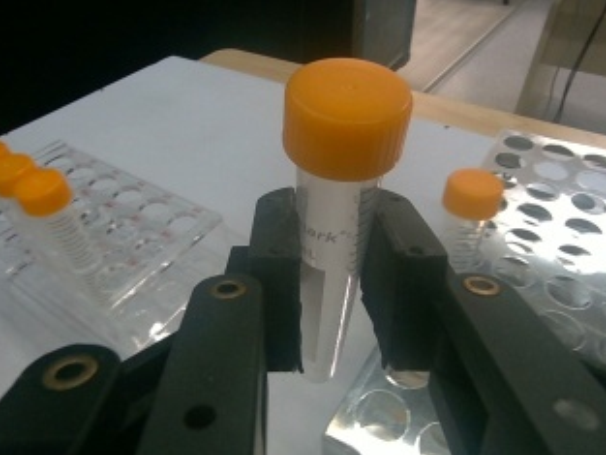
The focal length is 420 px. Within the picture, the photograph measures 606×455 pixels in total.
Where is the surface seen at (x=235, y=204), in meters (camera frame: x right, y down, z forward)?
(-0.057, -0.020, 0.357)

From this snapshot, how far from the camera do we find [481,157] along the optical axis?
1.292ft

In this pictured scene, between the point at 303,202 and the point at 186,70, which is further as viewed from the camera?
the point at 186,70

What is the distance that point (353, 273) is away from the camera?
9.1 centimetres

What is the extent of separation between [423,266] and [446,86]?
2.271m

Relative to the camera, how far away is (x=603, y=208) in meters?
0.229

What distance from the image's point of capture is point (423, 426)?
0.148 metres

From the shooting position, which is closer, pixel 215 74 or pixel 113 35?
pixel 215 74

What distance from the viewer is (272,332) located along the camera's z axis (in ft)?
0.262

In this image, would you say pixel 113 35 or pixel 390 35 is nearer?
pixel 113 35

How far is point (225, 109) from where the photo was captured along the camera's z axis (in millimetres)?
479

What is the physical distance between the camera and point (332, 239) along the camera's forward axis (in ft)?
0.262

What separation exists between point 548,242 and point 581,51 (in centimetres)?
140.8

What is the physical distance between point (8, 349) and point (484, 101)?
2.126 metres

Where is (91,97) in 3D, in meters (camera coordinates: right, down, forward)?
(-0.259, -0.160, 0.513)

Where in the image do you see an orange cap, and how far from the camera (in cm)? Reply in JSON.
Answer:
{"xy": [345, 117], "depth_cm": 5.7}

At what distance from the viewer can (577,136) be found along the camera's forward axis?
0.454 metres

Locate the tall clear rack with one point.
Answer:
(579,258)

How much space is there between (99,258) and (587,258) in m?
0.243
